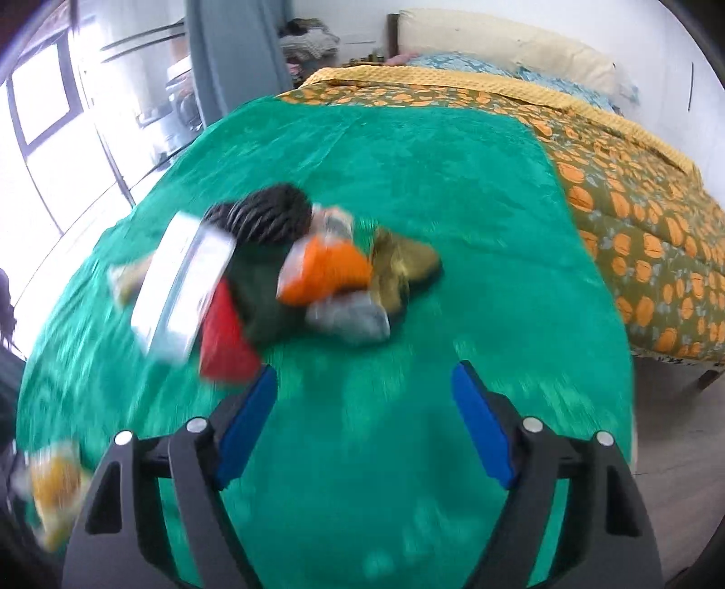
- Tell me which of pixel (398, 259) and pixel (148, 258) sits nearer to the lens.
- pixel (398, 259)
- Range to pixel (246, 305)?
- 15.7 cm
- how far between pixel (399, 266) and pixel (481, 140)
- 31.8 cm
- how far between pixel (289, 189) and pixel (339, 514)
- 19.6 cm
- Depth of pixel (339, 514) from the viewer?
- 10.3 cm
